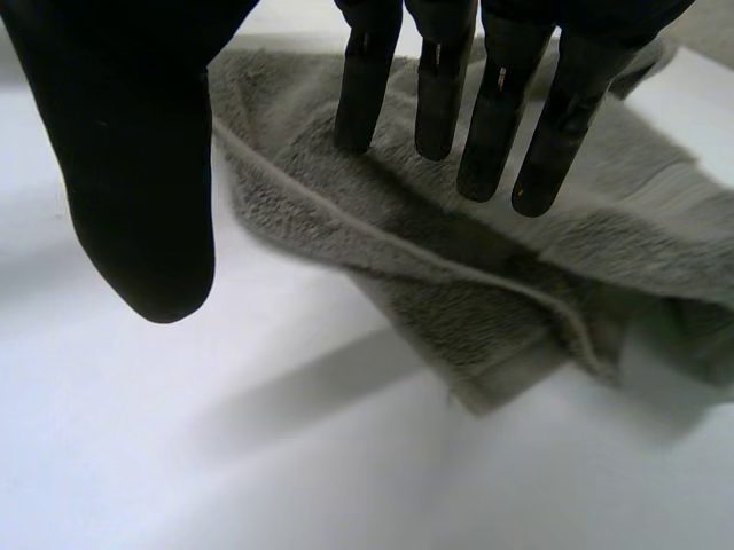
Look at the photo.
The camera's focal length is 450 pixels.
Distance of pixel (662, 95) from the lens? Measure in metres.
about 0.513 m
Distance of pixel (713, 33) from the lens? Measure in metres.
about 0.600 m
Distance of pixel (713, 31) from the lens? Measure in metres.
about 0.600 m
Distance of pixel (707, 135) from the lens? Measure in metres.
about 0.456 m
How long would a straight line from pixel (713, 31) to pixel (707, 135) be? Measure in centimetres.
about 26.0 cm
